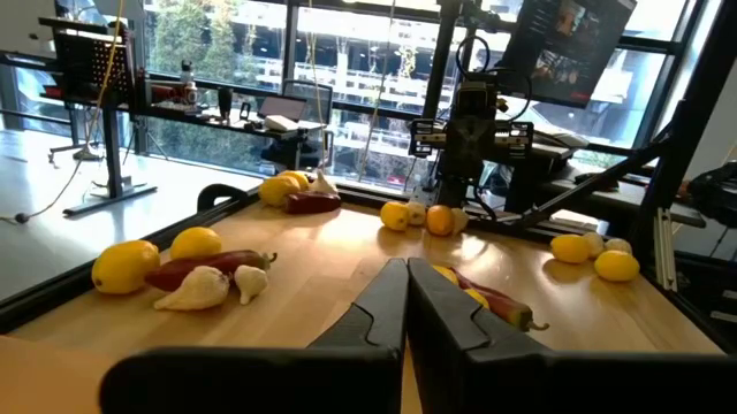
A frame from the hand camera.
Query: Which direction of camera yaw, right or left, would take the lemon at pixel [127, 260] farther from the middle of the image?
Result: Right.
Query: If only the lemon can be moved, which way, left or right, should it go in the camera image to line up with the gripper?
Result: Right.
